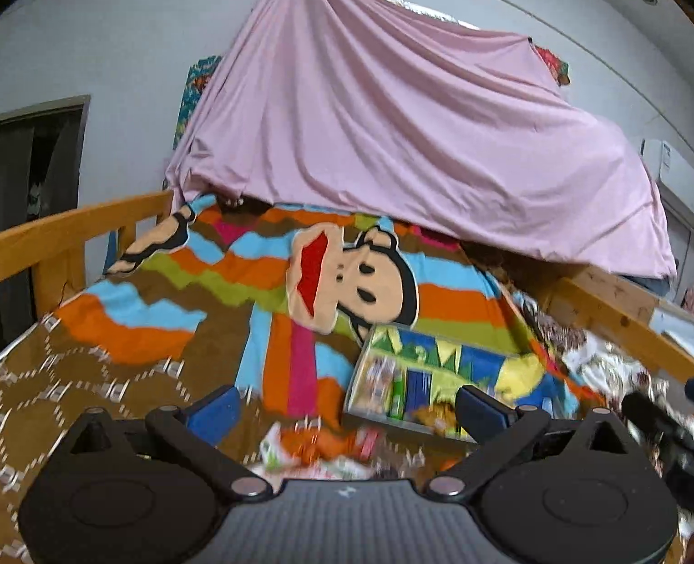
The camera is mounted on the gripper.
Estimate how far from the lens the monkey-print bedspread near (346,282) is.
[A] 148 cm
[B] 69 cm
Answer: [B] 69 cm
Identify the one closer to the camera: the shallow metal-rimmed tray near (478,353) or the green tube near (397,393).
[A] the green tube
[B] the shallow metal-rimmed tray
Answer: [A] the green tube
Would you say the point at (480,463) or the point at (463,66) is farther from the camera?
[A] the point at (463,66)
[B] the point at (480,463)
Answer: [A] the point at (463,66)
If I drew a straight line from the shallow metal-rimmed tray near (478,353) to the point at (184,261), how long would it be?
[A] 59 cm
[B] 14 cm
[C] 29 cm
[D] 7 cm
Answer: [A] 59 cm
